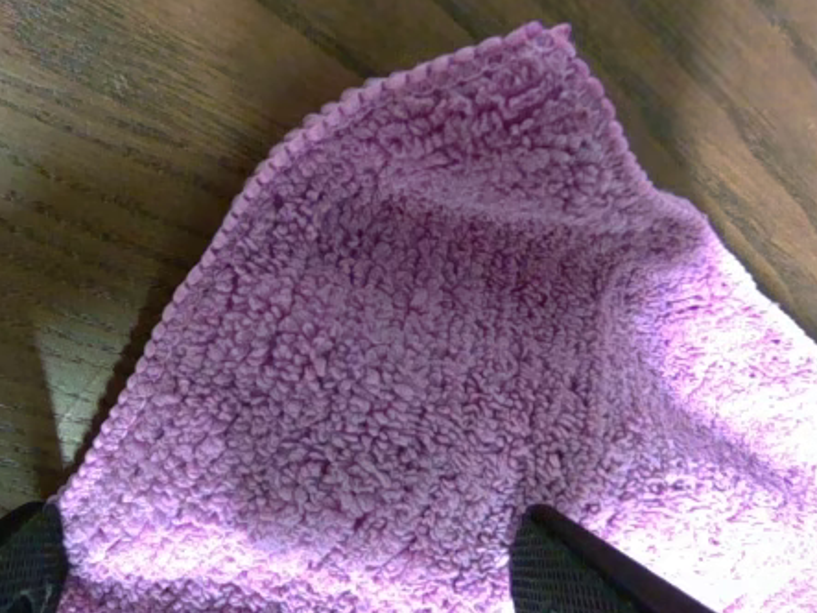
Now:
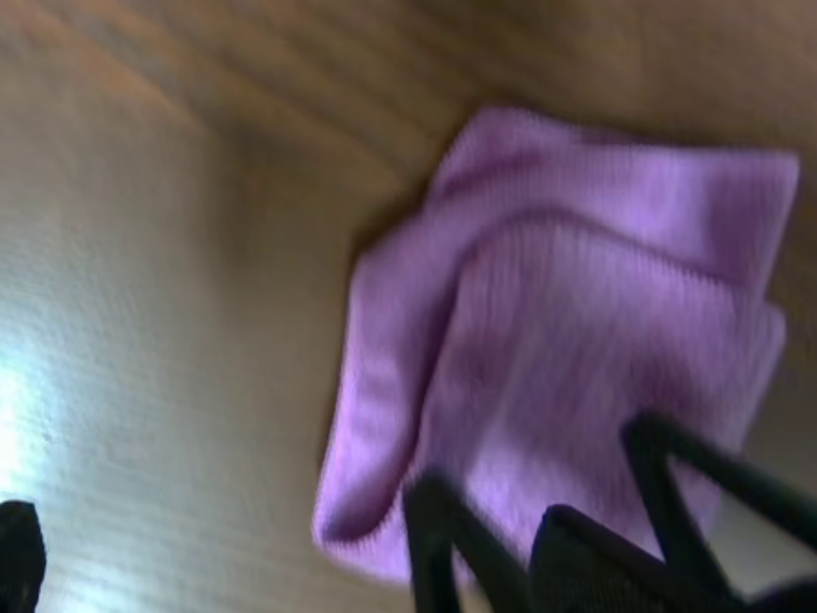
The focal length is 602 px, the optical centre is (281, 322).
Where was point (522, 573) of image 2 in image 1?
on the gripper
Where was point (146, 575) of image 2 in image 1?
out of view
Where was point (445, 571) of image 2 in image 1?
moved
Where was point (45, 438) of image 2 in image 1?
out of view
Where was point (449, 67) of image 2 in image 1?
out of view
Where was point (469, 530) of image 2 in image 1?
moved
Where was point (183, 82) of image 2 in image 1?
out of view
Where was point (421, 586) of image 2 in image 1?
moved
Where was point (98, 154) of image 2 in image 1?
out of view
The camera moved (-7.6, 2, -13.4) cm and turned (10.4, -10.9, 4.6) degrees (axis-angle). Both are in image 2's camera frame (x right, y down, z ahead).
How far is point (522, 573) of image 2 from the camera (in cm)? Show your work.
In image 1: it moves with the camera, so can't triangulate
Depth by eye ≈ 12.1 cm
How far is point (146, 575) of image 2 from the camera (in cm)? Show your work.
In image 1: out of view, so can't triangulate
Depth by eye ≈ 22.5 cm
